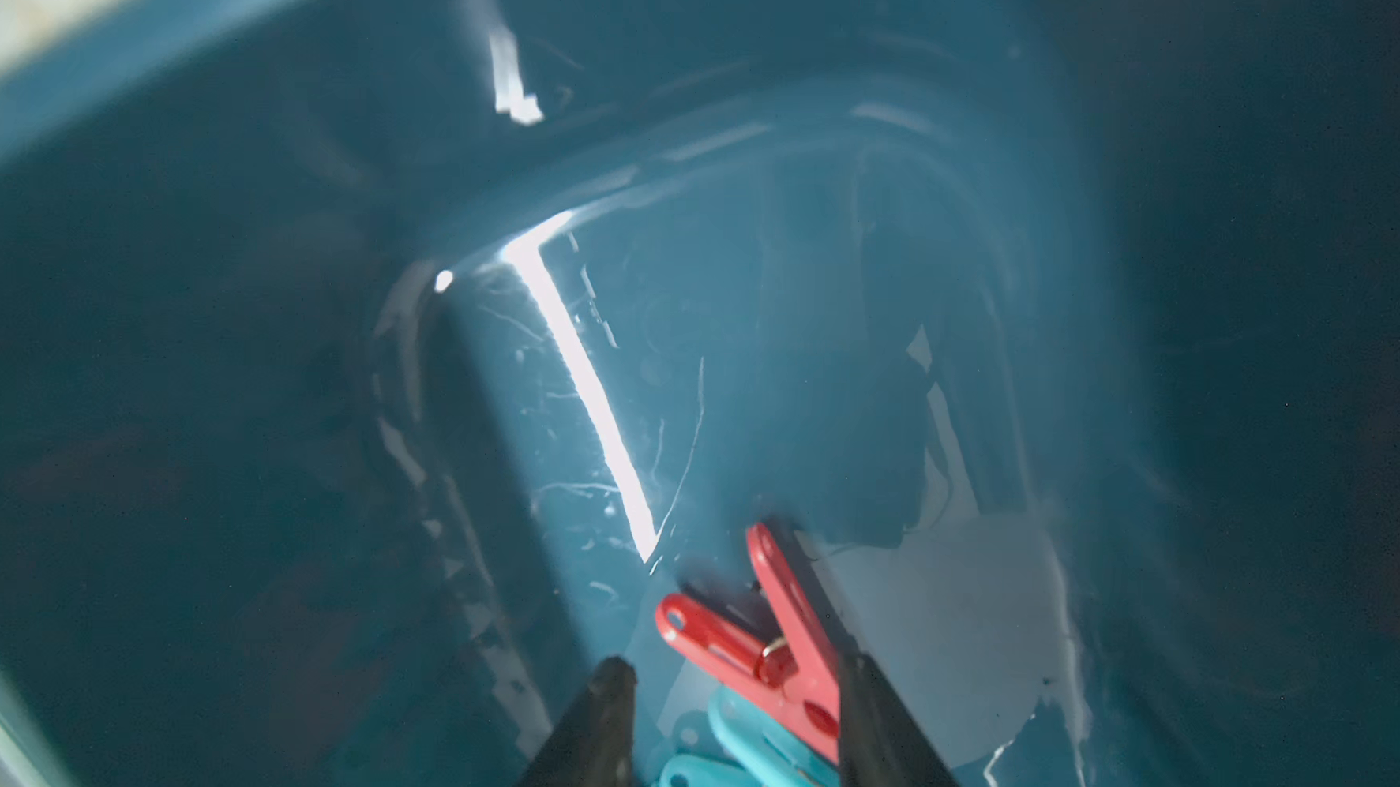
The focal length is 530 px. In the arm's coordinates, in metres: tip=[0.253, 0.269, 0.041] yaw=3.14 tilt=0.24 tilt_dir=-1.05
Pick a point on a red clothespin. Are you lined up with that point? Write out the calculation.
Red clothespin: pixel (793, 646)
Going straight down, the gripper lands at: (754, 584)
Offset right in the image ~ 0.009 m
Offset up in the image ~ -0.012 m
Image right, in the arm's axes = (cos(yaw), sin(yaw)) = (cos(3.14), sin(3.14)) = (-1.000, 0.002)
Image up, in the arm's axes = (-sin(yaw), cos(yaw)) = (-0.002, -1.000)
Move = offset right * image right + offset up * image up = 0.009 * (-1.000, 0.002) + (-0.012) * (-0.002, -1.000) = (-0.009, 0.012) m
Goal = tip + move = (0.253, 0.269) + (-0.009, 0.012) = (0.244, 0.281) m
Distance to move = sqrt((-0.009)**2 + 0.012**2) = 0.015 m
Lined up (within 0.02 m)? 0.015 < 0.02, so yes
